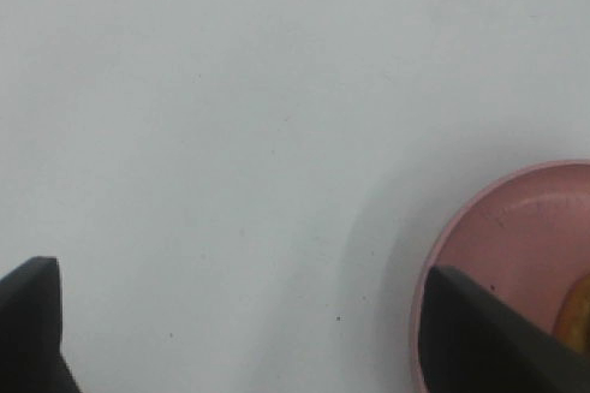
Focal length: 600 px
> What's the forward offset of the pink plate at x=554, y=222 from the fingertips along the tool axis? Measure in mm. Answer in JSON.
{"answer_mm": 194}
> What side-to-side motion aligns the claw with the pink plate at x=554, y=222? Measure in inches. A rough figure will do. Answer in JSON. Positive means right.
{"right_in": 7}
